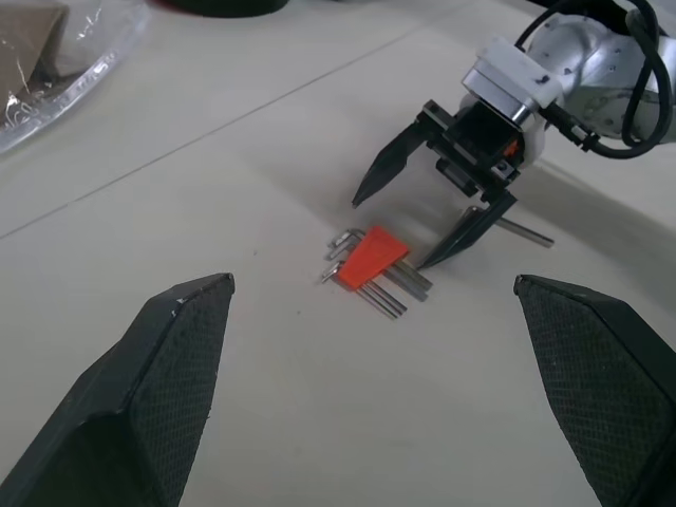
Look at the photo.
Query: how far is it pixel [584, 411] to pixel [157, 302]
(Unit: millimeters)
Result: 80 millimeters or so.
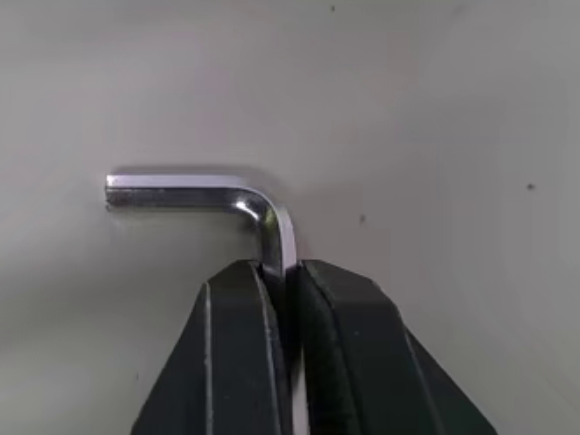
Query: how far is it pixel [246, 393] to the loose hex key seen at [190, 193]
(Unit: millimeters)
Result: 45 millimeters or so.
